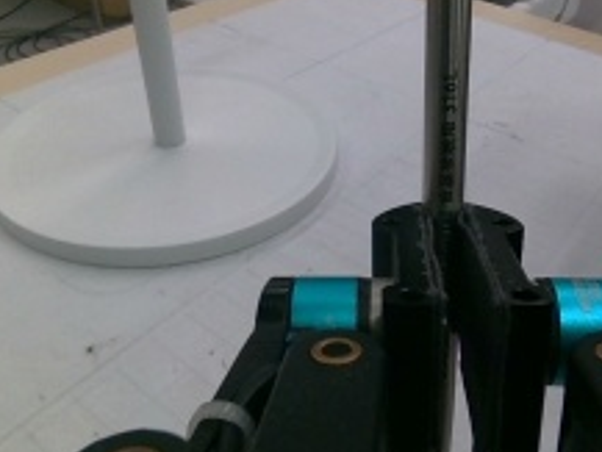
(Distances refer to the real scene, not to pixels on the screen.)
Going straight from point (167,409) to point (209,65) covers 325 millimeters.
The scene depth at point (481,23) is 586 millimeters.
Of point (4,253) and point (545,345), the one nearer the lens is point (545,345).
Seen from the camera, point (423,406) lies at a depth of 78 millimeters.
The z-distance from the camera to point (395,198) is 361 millimeters.
